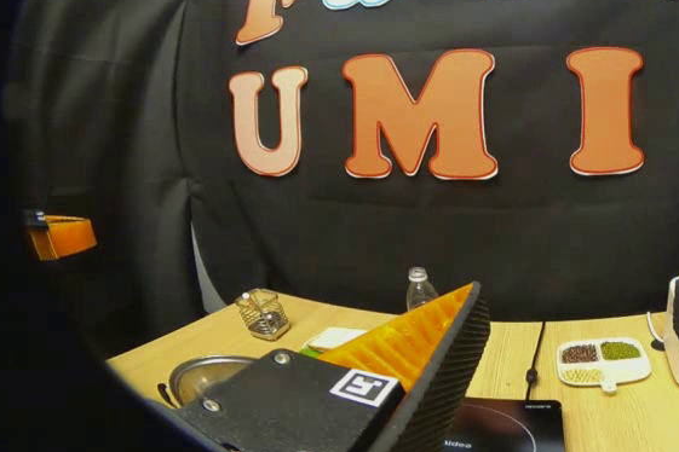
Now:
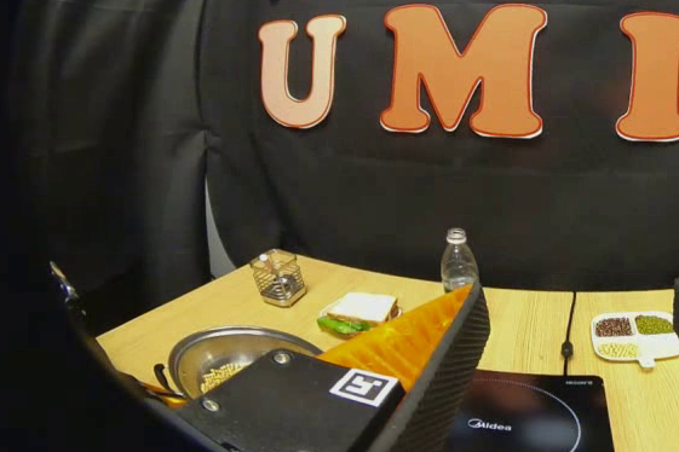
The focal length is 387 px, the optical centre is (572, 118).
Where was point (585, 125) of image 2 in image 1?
[539, 163]
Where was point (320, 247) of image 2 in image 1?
[302, 286]
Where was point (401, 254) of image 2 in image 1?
[374, 292]
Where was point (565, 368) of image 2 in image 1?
[528, 393]
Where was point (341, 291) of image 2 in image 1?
[322, 326]
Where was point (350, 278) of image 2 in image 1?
[330, 314]
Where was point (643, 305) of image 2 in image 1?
[609, 331]
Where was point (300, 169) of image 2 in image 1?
[277, 214]
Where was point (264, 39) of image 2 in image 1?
[234, 90]
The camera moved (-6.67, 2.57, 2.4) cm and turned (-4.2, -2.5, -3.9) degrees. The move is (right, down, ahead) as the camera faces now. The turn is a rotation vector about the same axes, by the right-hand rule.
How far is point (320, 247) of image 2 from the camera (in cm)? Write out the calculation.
Same point in image 1: (302, 286)
Lens distortion: too large to triangulate
Estimated depth ≈ 78.0 cm
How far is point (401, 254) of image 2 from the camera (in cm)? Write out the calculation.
Same point in image 1: (374, 292)
Lens distortion: too large to triangulate
Estimated depth ≈ 79.1 cm
